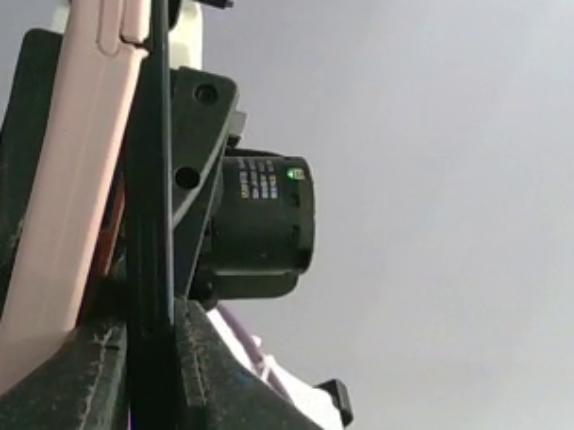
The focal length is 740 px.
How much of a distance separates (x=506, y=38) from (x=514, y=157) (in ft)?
0.389

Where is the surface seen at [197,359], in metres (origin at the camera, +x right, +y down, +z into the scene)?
(-0.013, 0.021, 0.106)

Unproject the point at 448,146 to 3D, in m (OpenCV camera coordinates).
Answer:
(0.158, -0.069, 0.779)

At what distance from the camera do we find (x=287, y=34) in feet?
2.385

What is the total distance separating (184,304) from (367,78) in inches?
25.21

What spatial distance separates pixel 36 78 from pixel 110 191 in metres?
0.121

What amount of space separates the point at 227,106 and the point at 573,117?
0.625 m

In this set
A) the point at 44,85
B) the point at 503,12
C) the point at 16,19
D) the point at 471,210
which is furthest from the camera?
the point at 471,210

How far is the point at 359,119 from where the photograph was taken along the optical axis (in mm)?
759

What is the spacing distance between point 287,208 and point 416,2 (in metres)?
0.464

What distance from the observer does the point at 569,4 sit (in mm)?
755

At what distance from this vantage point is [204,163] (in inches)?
9.15

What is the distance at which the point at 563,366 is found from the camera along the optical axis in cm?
87.2

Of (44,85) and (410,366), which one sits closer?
(44,85)

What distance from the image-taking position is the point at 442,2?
29.12 inches

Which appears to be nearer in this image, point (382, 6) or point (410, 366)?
point (382, 6)

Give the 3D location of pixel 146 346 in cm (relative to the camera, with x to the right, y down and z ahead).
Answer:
(-2.3, 2.2, 12.1)

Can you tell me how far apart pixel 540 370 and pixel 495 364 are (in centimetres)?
5.2

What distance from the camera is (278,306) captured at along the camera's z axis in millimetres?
802

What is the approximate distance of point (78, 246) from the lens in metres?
0.115

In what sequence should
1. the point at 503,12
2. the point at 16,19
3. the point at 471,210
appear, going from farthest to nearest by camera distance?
1. the point at 471,210
2. the point at 503,12
3. the point at 16,19

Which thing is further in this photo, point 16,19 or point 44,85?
point 16,19

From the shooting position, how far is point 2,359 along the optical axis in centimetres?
11.5
